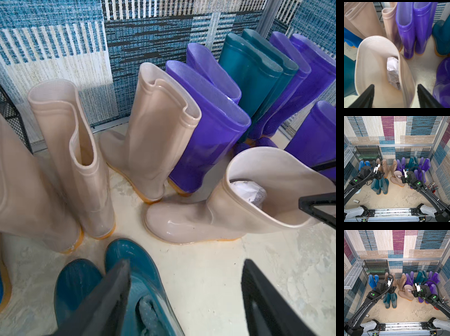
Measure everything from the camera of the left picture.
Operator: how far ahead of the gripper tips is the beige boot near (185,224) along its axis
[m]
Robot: 0.243
